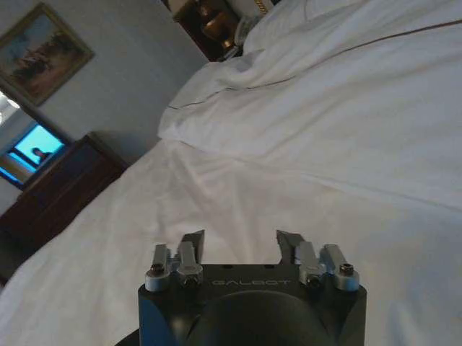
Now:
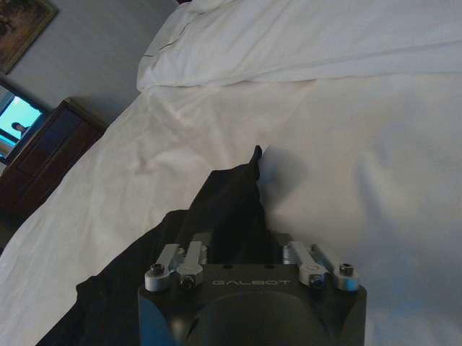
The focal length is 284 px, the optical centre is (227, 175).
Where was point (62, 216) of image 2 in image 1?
[72, 264]
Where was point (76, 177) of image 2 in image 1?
[90, 221]
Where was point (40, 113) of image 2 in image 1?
[61, 144]
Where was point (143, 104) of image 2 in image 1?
[164, 156]
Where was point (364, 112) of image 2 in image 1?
[394, 245]
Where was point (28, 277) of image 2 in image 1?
[29, 329]
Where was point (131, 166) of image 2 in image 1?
[149, 227]
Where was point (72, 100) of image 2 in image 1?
[94, 135]
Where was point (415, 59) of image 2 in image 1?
[447, 212]
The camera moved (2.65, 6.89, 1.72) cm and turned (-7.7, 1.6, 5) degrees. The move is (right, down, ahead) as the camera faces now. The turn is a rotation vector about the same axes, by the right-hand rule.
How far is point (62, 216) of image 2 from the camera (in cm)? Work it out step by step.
Same point in image 1: (72, 264)
Lens distortion: small
With the camera's turn undone = (72, 264) rotated by (7.7, -1.6, -5) degrees = (74, 238)
Parallax in y = 238 − 216 = 22 px
Pixels from centre = 238 − 175 = 63 px
Depth = (focal length × move down − pixels from centre × move ahead) ÷ parallax = (284 × 6.89 − 63 × 1.72) ÷ 22 = (1956.76 − 108.36) ÷ 22 = 1848.4 ÷ 22 = 84.0 cm
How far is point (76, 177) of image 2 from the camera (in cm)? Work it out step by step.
Same point in image 1: (90, 221)
Lens distortion: small
With the camera's turn undone = (90, 221) rotated by (7.7, -1.6, -5) degrees = (85, 195)
Parallax in y = 195 − 177 = 18 px
Pixels from centre = 195 − 175 = 20 px
Depth = (focal length × move down − pixels from centre × move ahead) ÷ parallax = (284 × 6.89 − 20 × 1.72) ÷ 18 = (1956.76 − 34.4) ÷ 18 = 1922.36 ÷ 18 = 106.8 cm
